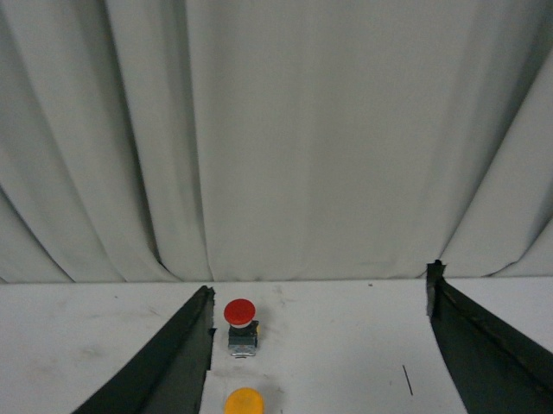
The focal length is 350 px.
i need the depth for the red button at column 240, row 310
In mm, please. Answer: 406
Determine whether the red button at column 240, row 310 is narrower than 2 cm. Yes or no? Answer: No
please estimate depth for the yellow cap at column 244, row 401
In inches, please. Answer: 12.6
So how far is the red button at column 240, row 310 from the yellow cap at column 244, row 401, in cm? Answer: 10.6
